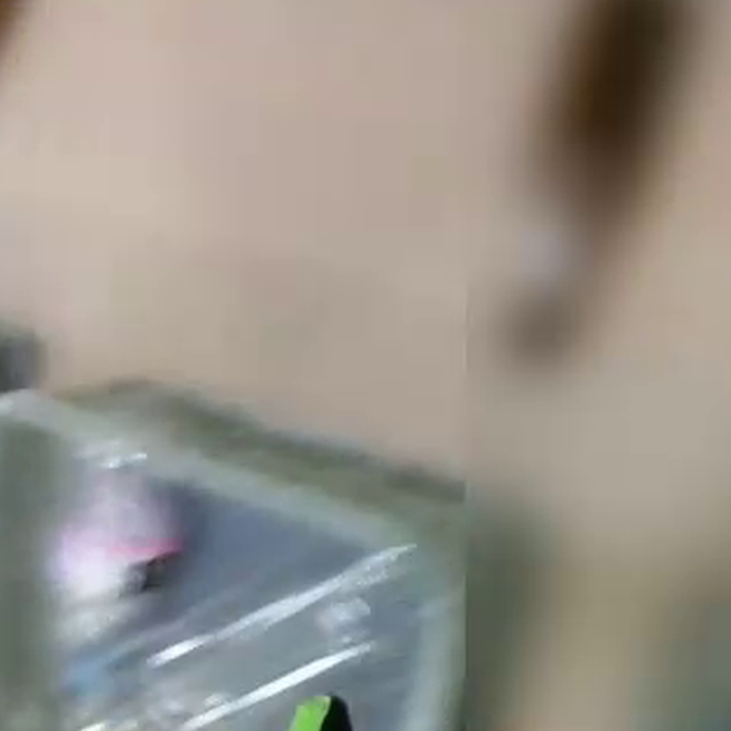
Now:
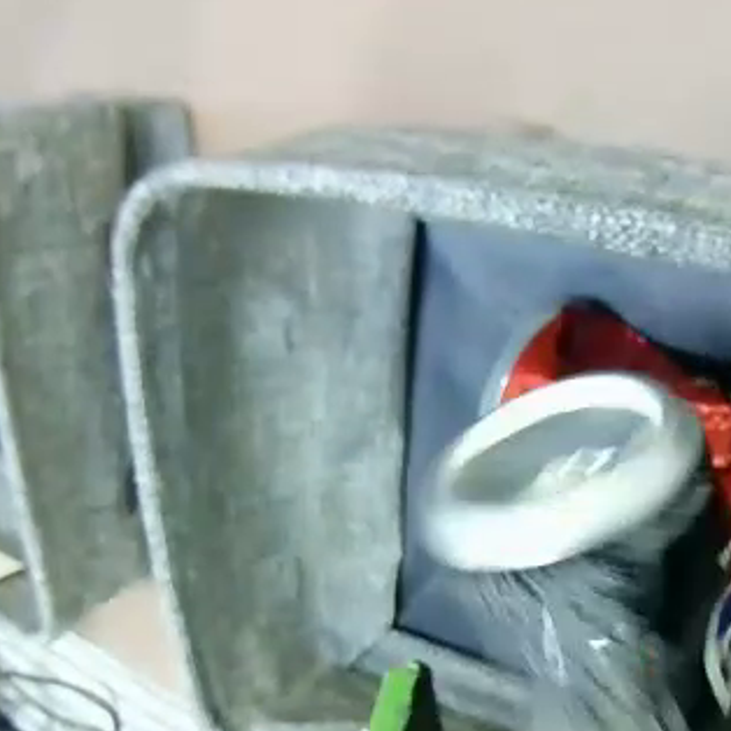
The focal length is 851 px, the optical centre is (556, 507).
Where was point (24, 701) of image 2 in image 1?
out of view
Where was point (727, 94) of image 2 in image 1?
out of view
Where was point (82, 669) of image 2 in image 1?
out of view
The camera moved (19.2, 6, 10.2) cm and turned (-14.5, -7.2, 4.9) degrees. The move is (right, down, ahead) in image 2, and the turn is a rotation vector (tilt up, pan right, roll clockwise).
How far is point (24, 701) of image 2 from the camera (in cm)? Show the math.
In image 1: out of view, so can't triangulate
Estimated depth: about 74.6 cm
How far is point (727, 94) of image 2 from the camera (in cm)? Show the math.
In image 1: out of view, so can't triangulate
Estimated depth: about 23.4 cm
